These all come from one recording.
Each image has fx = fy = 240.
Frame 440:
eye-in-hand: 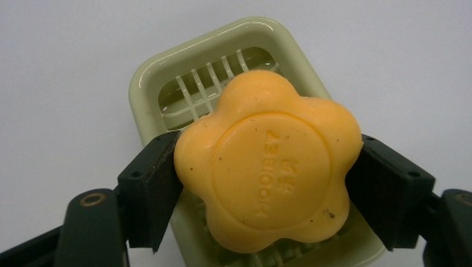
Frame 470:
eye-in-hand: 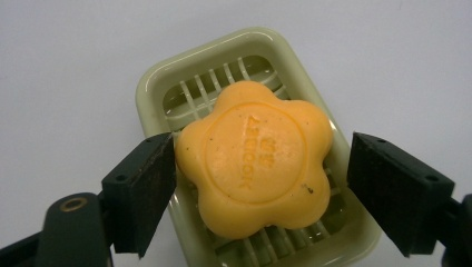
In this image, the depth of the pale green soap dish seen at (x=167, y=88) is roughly 13.2 cm.
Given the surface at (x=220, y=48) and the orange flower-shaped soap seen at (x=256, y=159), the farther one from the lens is the surface at (x=220, y=48).
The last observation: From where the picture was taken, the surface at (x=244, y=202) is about 8.4 cm away.
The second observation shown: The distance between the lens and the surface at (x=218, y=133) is 7.9 cm.
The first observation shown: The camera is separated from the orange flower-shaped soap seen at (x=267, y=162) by 6.8 cm.
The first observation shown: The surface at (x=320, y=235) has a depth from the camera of 7.4 cm.
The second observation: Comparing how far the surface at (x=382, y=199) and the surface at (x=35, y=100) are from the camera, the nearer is the surface at (x=382, y=199).
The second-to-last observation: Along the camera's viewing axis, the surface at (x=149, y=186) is 6.6 cm out.
